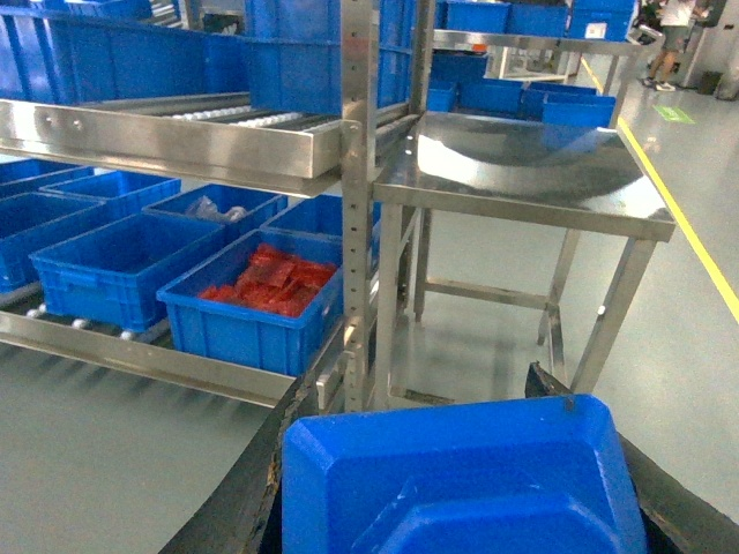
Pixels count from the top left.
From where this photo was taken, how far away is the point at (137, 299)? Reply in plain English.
About 112.7 centimeters from the camera.
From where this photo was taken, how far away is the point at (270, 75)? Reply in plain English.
About 116.2 centimeters from the camera.
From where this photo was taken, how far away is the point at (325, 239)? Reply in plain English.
About 139.7 centimeters from the camera.
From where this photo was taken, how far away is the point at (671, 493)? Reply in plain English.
About 6.7 centimeters from the camera.
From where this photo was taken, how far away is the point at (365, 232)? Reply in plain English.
About 91.9 centimeters from the camera.
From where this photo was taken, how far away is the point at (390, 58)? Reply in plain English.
About 126.2 centimeters from the camera.
